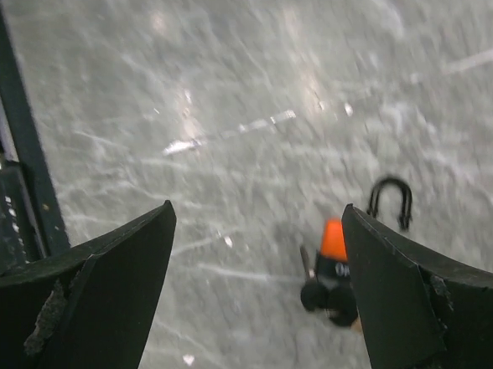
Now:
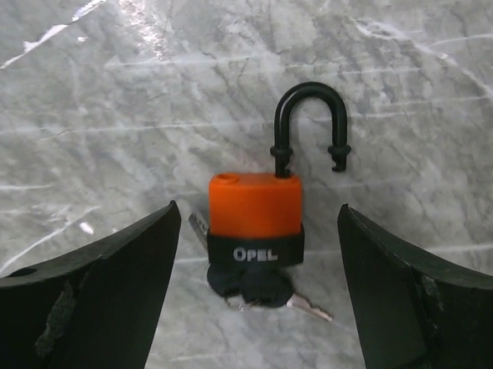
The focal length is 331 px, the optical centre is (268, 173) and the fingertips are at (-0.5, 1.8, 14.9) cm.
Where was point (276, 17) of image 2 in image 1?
[380, 140]
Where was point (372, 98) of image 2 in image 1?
[426, 192]
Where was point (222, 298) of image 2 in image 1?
[307, 312]
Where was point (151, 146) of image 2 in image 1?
[291, 195]
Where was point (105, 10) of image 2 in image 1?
[291, 121]
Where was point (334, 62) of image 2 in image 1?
[407, 168]
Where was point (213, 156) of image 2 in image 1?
[327, 209]
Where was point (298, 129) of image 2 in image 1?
[381, 202]
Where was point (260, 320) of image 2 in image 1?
[327, 339]
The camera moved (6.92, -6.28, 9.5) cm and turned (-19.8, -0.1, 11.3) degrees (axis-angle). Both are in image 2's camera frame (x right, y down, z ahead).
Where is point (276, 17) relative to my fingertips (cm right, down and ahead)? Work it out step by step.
Same point in image 1: (380, 140)
Lens distortion: small
Corrected for the turn = (380, 140) rotated by (19.8, 0.1, -11.3) degrees = (372, -9)
Disparity in x = 372 - 276 = 96 px
Pixels from centre = 372 - 268 = 104 px
Depth = (focal length × move right - pixels from centre × move ahead) / disparity = (331 × 6.92 - 104 × 9.5) / 96 = (2290.52 - 988) / 96 = 1302.52 / 96 = 13.6 cm
Right of the camera = (x - centre x) × depth / focal length = (276 - 268) × 13.6 / 331 = 0.3 cm
Down from the camera = (y - centre y) × depth / focal length = (17 - 173) × 13.6 / 331 = -6.4 cm
Offset = (right, down, depth) - fingertips = (0.3, -6.4, 13.6) - (-0.5, 1.8, 14.9) = (0.8, -8.2, -1.3) cm
Between the fingers? no
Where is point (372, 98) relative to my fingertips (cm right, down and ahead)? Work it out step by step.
Same point in image 1: (426, 192)
Lens distortion: small
Corrected for the turn = (426, 192) rotated by (19.8, 0.1, -11.3) degrees = (425, 41)
Disparity in y = 41 - 98 = -57 px
Pixels from centre = 41 - 173 = -132 px
Depth = (focal length × move down - pixels from centre × move ahead) / disparity = (331 × (-6.28) - (-132) × 9.5) / (-57) = (-2078.68 - (-1254)) / (-57) = -824.68 / (-57) = 14.5 cm
Right of the camera = (x - centre x) × depth / focal length = (372 - 268) × 14.5 / 331 = 4.6 cm
Down from the camera = (y - centre y) × depth / focal length = (98 - 173) × 14.5 / 331 = -3.3 cm
Offset = (right, down, depth) - fingertips = (4.6, -3.3, 14.5) - (-0.5, 1.8, 14.9) = (5.1, -5.1, -0.4) cm
Between the fingers? no
